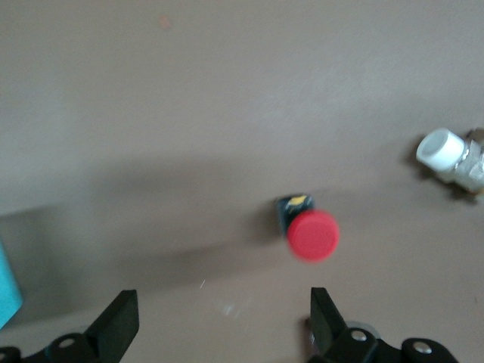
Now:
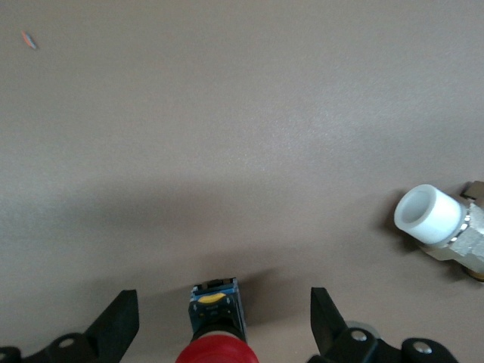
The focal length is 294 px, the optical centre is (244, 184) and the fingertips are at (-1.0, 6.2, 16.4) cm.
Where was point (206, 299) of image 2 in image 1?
[294, 200]
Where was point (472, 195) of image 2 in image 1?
[473, 137]
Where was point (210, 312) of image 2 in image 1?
[296, 210]
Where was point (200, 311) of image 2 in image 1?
[289, 209]
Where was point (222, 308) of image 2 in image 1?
[304, 207]
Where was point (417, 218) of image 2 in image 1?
[432, 153]
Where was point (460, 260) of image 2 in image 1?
[460, 182]
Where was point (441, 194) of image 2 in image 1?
[451, 136]
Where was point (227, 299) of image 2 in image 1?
[307, 201]
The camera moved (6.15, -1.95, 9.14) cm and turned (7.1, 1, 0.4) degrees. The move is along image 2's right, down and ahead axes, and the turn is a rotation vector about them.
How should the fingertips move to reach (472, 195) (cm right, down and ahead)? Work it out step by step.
Match in image 1: (473, 137)
Lens distortion: small, but the point shifts too little to triangulate reliably
Estimated depth ≈ 20.9 cm
Right of the camera ≈ 16.4 cm
Down from the camera ≈ 0.8 cm
Offset = (right, down, depth) - fingertips = (16.4, 0.8, 20.9) - (-1.0, 6.2, 16.4) = (17.4, -5.4, 4.5) cm
Would the fingertips close on that exact spot? no
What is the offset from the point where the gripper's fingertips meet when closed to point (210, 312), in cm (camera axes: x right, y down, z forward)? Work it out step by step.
Match in image 1: (296, 210)
Lens distortion: small
With the camera's turn undone = (296, 210) rotated by (-7.1, -1, -0.4) degrees = (292, 247)
Parallax in x = 292 - 210 = 82 px
Pixels from centre = 292 - 244 = 48 px
Depth = (focal length × move right - pixels from centre × move ahead) / parallax = (294 × 6.15 - 48 × 9.14) / 82 = (1808.1 - 438.72) / 82 = 1369.38 / 82 = 16.7 cm
Right of the camera = (x - centre x) × depth / focal length = (210 - 244) × 16.7 / 294 = -1.9 cm
Down from the camera = (y - centre y) × depth / focal length = (312 - 184) × 16.7 / 294 = 7.3 cm
Offset = (right, down, depth) - fingertips = (-1.9, 7.3, 16.7) - (-1.0, 6.2, 16.4) = (-0.9, 1.1, 0.3) cm
Would the fingertips close on that exact spot? maybe
